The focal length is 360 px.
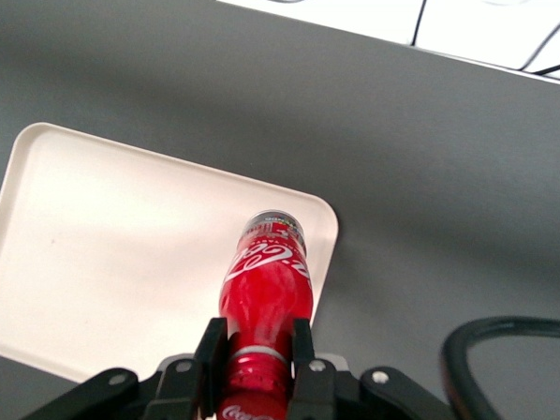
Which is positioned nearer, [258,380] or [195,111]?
[258,380]

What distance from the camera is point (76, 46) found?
0.404 m

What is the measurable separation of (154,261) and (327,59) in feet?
0.947

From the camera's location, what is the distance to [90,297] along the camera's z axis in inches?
15.58

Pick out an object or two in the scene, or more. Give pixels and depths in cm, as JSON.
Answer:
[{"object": "bottle", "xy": [265, 287], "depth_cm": 15.8}, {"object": "tray", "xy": [114, 261], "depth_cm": 39.5}]

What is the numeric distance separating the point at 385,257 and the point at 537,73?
247mm

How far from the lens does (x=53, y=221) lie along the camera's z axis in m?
0.401

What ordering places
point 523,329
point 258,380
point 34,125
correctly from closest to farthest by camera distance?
1. point 258,380
2. point 523,329
3. point 34,125

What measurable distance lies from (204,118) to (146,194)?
105mm

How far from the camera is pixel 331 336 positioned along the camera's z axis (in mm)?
380

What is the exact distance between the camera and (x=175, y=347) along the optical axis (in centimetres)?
39.0

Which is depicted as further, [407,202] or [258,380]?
[407,202]

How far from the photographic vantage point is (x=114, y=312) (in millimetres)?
393

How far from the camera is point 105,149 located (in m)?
0.401

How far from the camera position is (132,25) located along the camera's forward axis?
40.5 cm

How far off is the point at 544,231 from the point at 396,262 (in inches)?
6.08

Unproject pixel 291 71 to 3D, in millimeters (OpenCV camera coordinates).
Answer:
(13, -150, 393)

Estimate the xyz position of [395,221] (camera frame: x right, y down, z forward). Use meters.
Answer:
(0.122, 0.012, 0.382)
